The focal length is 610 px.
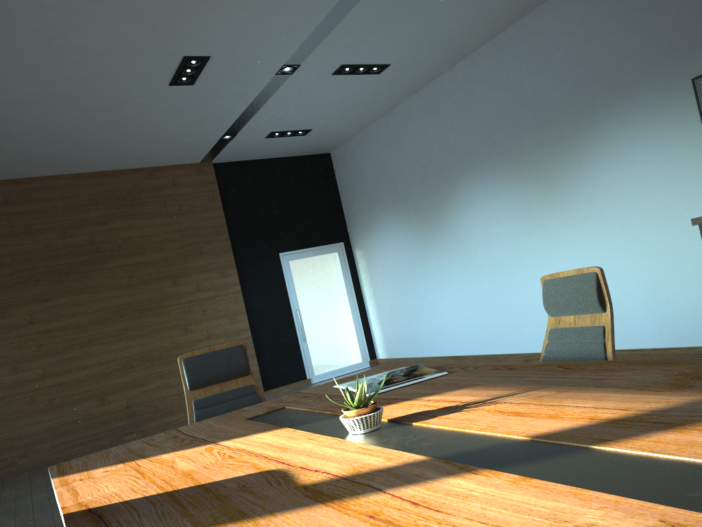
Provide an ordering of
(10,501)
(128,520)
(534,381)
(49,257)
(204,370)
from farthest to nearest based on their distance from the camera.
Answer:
1. (49,257)
2. (10,501)
3. (204,370)
4. (534,381)
5. (128,520)

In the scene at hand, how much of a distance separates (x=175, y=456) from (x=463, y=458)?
1216 millimetres

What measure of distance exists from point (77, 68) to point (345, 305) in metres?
5.85

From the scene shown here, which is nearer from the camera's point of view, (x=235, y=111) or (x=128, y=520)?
(x=128, y=520)

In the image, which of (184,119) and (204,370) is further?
(184,119)

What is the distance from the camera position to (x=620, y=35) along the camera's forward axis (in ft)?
18.2

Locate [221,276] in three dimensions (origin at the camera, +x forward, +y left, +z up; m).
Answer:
(9.14, 1.96, 0.22)

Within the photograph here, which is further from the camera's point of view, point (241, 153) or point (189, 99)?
point (241, 153)

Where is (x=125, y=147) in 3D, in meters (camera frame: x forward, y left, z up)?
(7.71, 2.86, 1.83)

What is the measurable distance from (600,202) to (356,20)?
2.97m

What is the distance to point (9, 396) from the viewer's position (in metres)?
7.65

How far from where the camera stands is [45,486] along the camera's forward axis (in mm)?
6372

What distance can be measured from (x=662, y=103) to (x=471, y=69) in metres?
2.50

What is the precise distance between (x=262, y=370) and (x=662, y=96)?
21.2 feet

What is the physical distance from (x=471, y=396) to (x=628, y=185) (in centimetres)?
450

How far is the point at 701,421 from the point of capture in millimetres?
1306

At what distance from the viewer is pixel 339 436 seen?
1972 mm

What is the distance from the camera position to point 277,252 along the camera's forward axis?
974 centimetres

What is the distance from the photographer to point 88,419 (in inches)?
317

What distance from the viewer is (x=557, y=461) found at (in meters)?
1.27

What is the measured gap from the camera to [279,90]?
6954mm

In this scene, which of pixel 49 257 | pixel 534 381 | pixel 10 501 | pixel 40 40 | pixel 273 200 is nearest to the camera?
pixel 534 381

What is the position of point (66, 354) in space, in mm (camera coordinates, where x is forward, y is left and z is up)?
(8018, 3752, -829)
